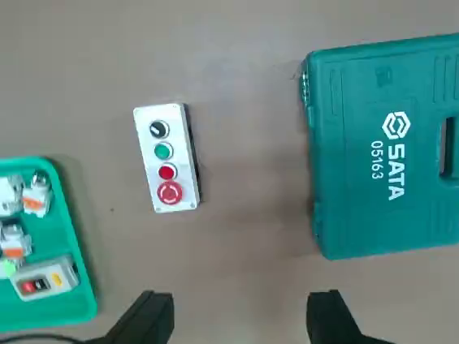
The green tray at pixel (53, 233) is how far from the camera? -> The green tray at pixel (53, 233) sits about 0.594 meters away.
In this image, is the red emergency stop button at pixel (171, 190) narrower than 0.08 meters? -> Yes
